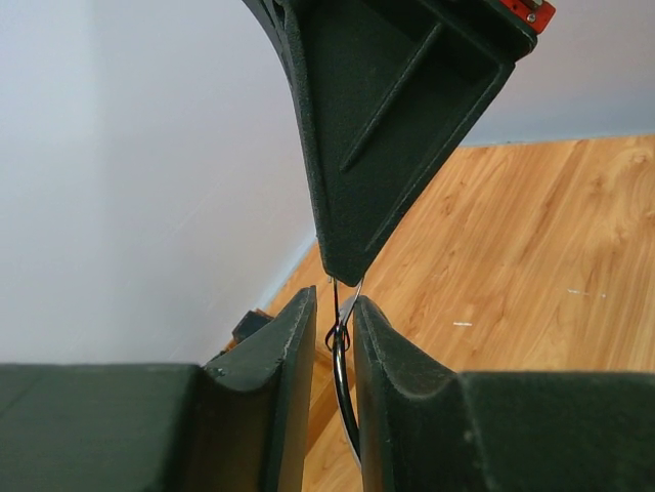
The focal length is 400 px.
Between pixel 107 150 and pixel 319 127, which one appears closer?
pixel 319 127

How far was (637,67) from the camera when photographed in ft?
1.880

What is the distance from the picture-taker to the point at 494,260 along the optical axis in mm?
590

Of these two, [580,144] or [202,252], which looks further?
[202,252]

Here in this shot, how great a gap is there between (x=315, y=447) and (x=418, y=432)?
0.571m

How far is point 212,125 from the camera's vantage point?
733mm

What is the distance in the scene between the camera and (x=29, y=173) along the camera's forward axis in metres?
0.571

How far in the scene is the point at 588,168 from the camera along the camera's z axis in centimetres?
60.4

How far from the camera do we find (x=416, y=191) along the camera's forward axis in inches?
4.86

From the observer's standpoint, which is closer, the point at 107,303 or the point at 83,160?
the point at 83,160

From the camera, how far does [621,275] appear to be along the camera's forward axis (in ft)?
1.555

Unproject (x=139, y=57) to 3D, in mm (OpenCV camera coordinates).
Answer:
(-314, -310, 640)

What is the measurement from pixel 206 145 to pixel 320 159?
2.207 feet

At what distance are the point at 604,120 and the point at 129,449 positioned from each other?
81.2 cm

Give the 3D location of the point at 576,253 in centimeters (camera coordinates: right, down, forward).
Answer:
(32.1, 0.5, 52.4)

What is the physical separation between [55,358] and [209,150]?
0.426 meters

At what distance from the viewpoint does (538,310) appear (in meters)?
0.503
